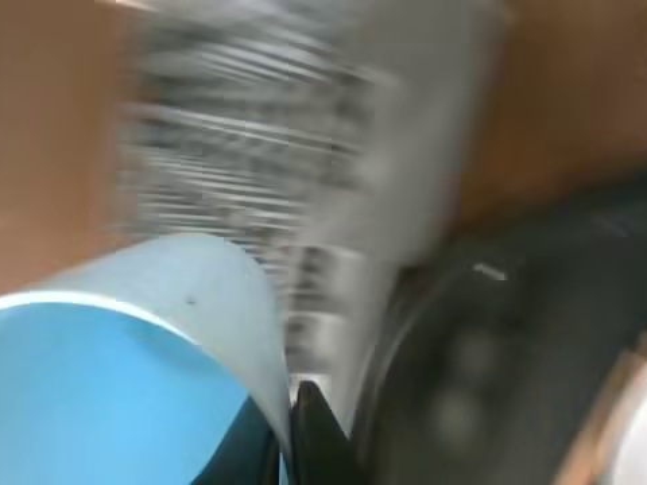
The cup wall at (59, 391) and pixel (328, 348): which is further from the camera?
Pixel (328, 348).
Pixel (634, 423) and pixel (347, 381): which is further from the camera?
Pixel (347, 381).
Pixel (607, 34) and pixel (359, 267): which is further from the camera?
Pixel (359, 267).
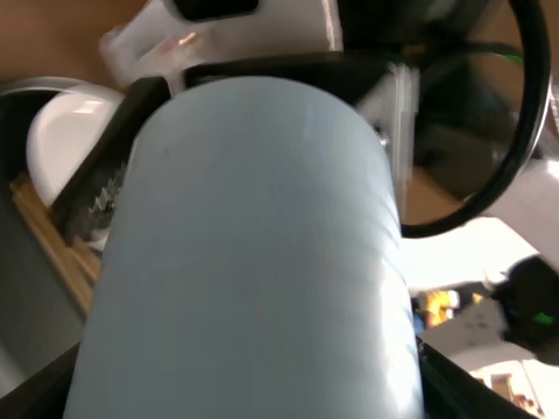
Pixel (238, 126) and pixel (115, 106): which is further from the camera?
Pixel (115, 106).
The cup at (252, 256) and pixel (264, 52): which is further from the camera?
Pixel (264, 52).
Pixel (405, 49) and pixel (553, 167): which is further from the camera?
Pixel (553, 167).
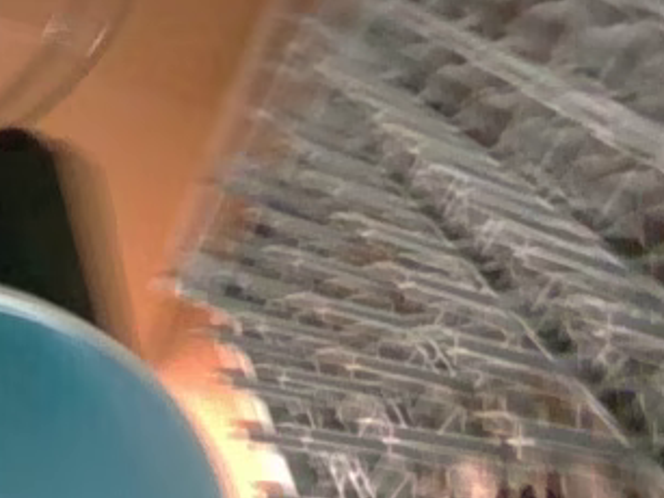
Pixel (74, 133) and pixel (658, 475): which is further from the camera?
Pixel (74, 133).
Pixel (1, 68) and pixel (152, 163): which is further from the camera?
Pixel (152, 163).
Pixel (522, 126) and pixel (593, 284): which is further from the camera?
Pixel (522, 126).
